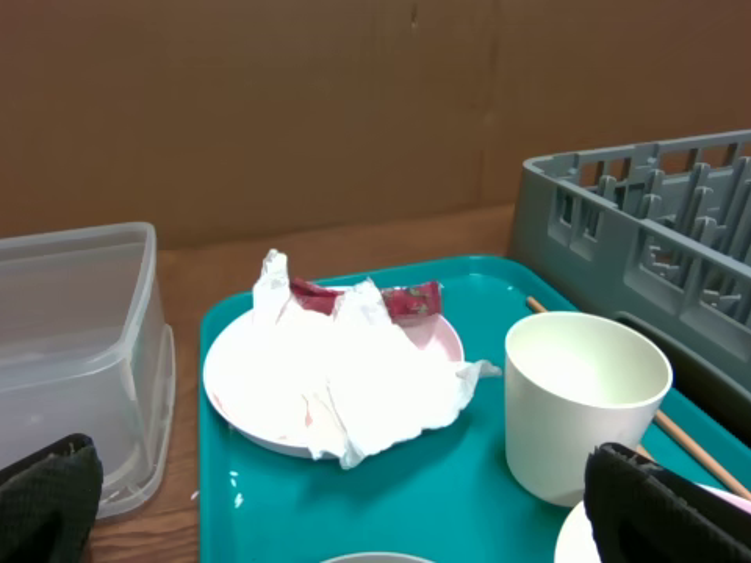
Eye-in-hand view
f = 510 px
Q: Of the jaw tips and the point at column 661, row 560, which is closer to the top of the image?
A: The jaw tips are closer to the top edge than the point at column 661, row 560.
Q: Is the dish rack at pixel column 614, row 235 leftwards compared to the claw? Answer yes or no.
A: no
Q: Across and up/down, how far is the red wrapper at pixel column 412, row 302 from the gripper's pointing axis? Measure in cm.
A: Go 5.1 cm right and 11.3 cm down.
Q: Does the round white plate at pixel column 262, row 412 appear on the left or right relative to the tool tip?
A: Left!
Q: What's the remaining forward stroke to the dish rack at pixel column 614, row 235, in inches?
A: 11.5 in more.
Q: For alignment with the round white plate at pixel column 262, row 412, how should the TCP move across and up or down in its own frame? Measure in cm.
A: It's 5.6 cm left and 15.5 cm down.
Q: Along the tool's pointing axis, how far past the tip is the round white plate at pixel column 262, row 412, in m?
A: Estimated 0.198 m.
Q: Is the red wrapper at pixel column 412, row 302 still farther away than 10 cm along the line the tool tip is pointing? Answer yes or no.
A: yes
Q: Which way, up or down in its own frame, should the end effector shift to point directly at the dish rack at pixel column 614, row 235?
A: Move the gripper down.
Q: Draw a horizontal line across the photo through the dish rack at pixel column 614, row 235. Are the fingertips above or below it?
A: In the photo, the fingertips are below the dish rack at pixel column 614, row 235.
